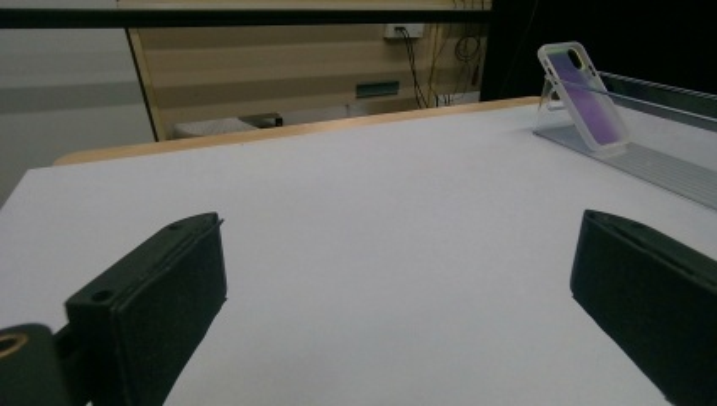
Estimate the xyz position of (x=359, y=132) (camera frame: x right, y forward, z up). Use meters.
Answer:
(0.000, 0.467, 0.089)

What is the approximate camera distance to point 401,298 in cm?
22.0

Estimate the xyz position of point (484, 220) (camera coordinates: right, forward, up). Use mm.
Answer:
(101, 297, -14)

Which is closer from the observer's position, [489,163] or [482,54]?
[489,163]

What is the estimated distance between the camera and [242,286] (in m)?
0.23

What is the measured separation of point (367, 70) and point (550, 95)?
1.22 meters

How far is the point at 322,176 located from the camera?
0.36 meters

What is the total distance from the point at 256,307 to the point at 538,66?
1.46 metres

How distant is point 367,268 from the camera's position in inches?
9.59

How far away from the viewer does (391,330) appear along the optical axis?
199mm

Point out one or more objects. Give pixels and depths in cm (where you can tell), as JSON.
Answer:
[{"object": "iridescent pink phone case", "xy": [584, 97], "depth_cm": 43.5}, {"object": "long clear tray", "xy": [668, 164]}]

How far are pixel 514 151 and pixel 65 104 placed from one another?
137.0cm

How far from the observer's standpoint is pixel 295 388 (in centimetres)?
16.9

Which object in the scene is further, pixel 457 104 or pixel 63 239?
pixel 457 104

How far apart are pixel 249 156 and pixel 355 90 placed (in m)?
1.28

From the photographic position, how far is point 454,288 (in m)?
0.23

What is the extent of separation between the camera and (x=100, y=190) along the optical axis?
0.32 metres

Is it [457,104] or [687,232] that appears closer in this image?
[687,232]
